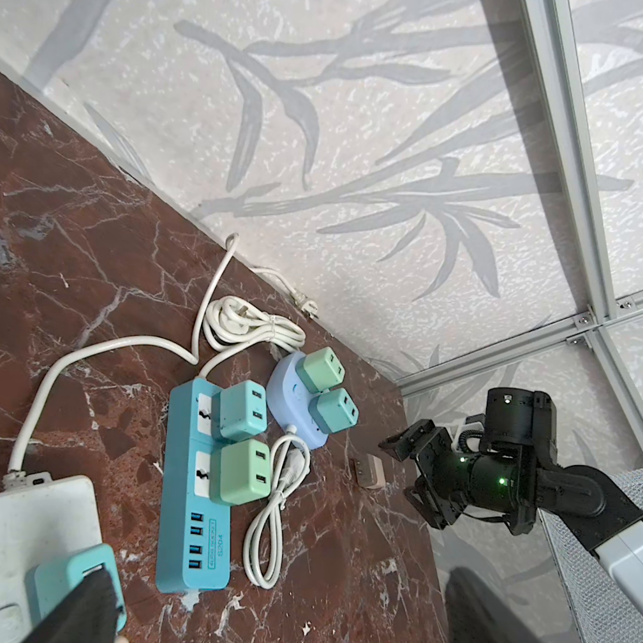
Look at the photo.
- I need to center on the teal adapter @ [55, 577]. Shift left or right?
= left
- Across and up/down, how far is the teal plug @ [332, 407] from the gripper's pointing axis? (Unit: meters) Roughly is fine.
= 0.06 right / 0.20 down
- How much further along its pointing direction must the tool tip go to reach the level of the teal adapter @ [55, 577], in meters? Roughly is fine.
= 0.08
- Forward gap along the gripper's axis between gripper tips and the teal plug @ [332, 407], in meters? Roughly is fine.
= 0.36
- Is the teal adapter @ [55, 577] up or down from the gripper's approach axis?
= down
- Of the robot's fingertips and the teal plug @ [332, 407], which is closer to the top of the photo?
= the teal plug @ [332, 407]
